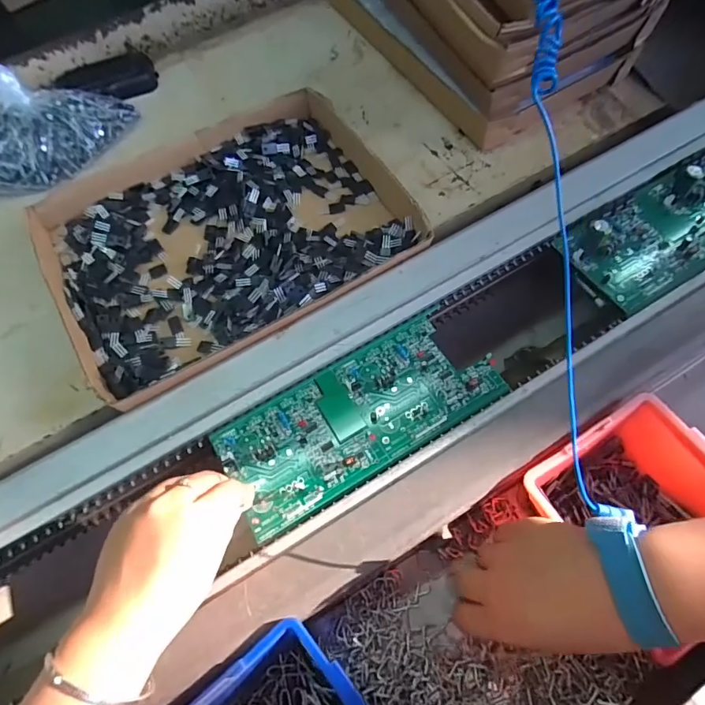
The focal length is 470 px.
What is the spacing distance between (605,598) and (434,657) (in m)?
0.139

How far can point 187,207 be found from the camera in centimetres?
46.0

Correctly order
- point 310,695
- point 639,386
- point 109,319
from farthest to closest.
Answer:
point 109,319, point 639,386, point 310,695

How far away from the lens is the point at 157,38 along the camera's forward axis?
22.16 inches

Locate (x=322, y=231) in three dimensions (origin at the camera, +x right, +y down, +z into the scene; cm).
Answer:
(-2.8, -11.5, 44.6)

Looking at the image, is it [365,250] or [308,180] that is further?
[308,180]

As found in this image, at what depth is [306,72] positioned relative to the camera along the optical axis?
55.8 centimetres

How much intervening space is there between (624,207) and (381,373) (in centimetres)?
27.6

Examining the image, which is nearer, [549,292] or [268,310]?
[268,310]

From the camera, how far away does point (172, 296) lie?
41.7cm

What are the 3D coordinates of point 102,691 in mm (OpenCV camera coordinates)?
(-130, 177, 244)

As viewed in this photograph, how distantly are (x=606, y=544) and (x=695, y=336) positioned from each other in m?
0.208

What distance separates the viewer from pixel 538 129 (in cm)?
50.5

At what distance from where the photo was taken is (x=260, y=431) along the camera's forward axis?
36.4 centimetres

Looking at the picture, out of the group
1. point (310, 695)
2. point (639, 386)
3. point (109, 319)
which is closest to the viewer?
point (310, 695)

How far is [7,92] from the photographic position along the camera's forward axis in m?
0.458

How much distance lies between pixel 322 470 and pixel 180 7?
1.855 feet

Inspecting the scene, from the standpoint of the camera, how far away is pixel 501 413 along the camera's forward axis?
0.346 m

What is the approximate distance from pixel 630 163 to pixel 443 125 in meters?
0.192

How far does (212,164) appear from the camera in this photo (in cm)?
47.3

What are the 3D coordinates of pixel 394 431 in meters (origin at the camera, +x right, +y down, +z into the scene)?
(0.032, 0.060, 0.356)

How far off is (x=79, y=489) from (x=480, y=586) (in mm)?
290
